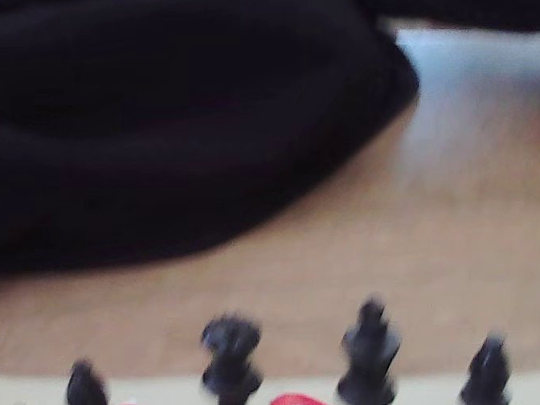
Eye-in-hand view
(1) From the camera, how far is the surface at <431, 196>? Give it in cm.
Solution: 42.2 cm
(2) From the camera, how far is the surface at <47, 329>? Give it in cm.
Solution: 35.0 cm
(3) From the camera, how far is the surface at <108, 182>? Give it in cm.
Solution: 36.4 cm
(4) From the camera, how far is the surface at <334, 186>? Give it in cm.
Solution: 43.0 cm
